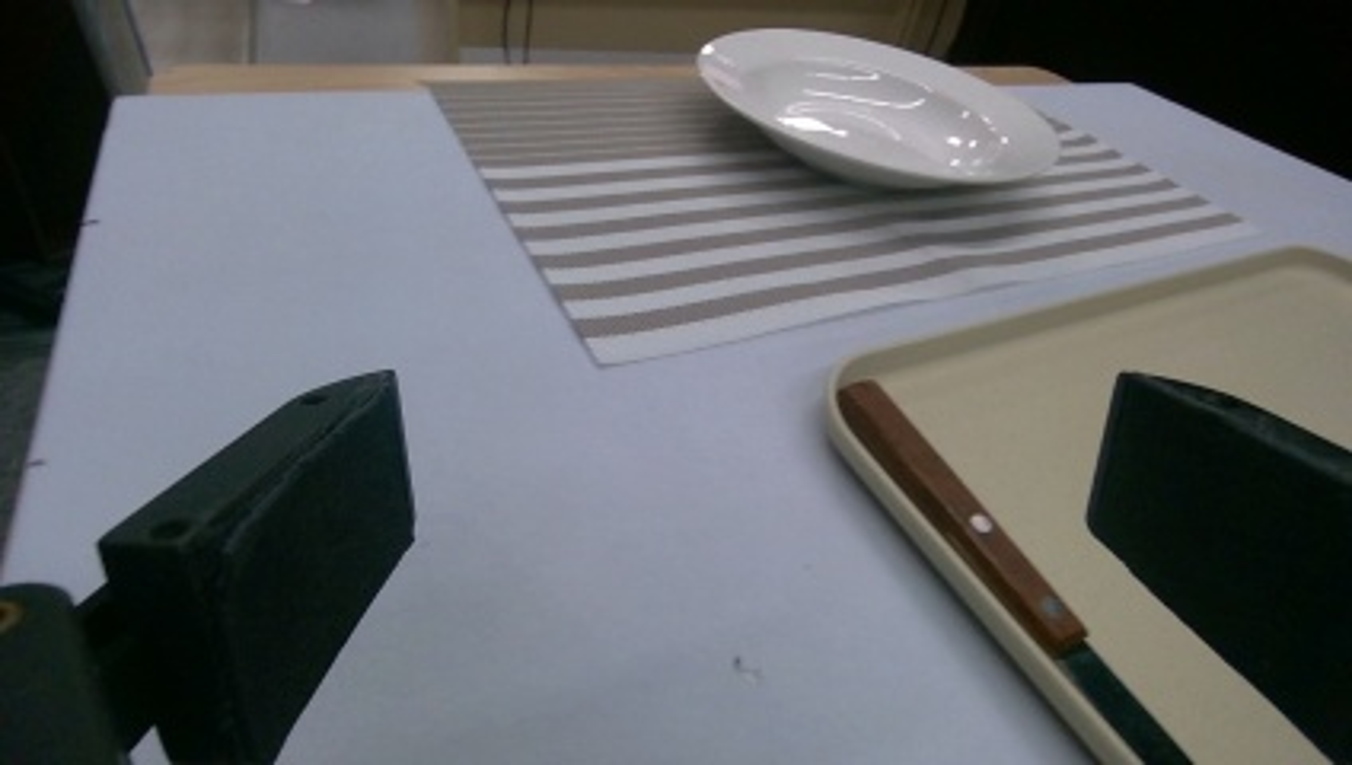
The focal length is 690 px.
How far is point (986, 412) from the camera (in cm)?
25.2
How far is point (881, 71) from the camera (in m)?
0.467
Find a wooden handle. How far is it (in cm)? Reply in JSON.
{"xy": [888, 438], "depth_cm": 21.5}
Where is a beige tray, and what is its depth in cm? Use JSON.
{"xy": [1235, 326], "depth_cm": 33.2}
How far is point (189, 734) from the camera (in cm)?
5.9
